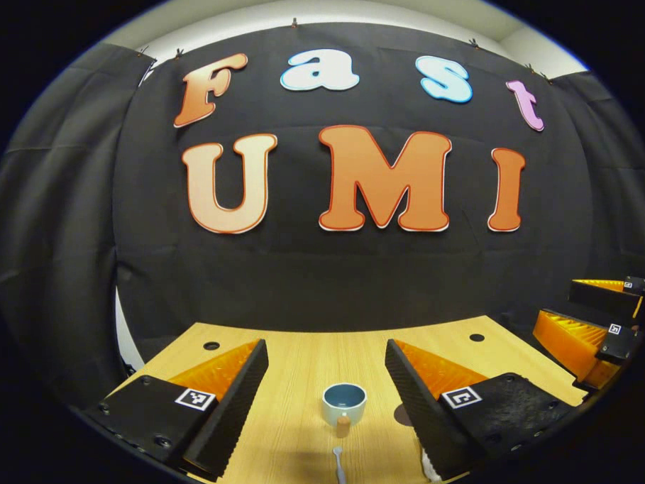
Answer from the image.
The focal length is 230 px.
The point at [371, 167] sits 50.0 centimetres from the camera.
The estimated depth of the point at [334, 91] from the camera is 46.9 centimetres.
Subtracting the depth of the point at [304, 394] from that of the point at [342, 317] gives 25.0 centimetres.
The distance from the camera to the point at [348, 111] is 47.9 centimetres.
The depth of the point at [442, 306] is 58.7 centimetres.
